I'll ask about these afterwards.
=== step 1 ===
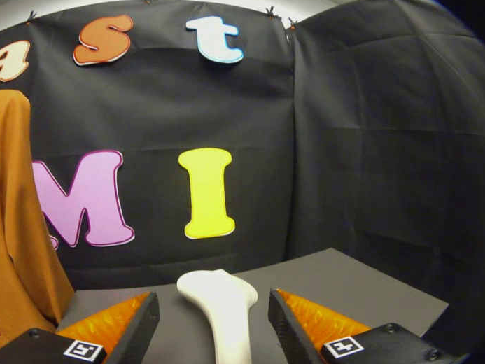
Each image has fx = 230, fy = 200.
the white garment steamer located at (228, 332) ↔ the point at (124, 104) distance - 70 cm
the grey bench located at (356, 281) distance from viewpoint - 30 cm
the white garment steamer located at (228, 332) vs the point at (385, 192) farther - The point at (385, 192)
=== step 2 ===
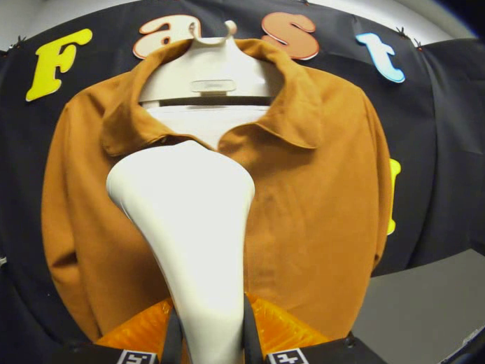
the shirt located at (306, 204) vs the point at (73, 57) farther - The point at (73, 57)
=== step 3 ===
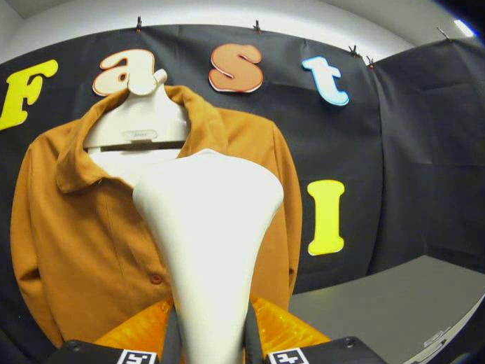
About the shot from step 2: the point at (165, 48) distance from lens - 21 cm
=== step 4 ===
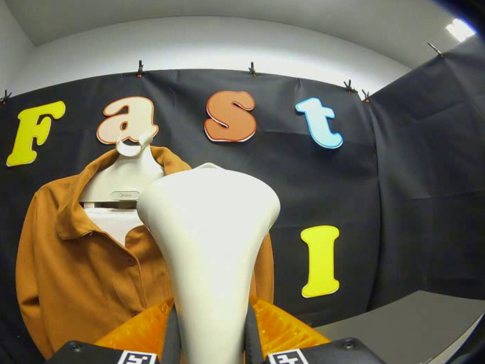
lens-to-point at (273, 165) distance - 86 cm
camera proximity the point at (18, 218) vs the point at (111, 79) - The point at (18, 218)
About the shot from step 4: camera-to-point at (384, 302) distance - 79 cm
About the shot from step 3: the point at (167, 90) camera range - 31 cm
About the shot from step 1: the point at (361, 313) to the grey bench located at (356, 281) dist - 8 cm
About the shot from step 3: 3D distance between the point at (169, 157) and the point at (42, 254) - 23 cm
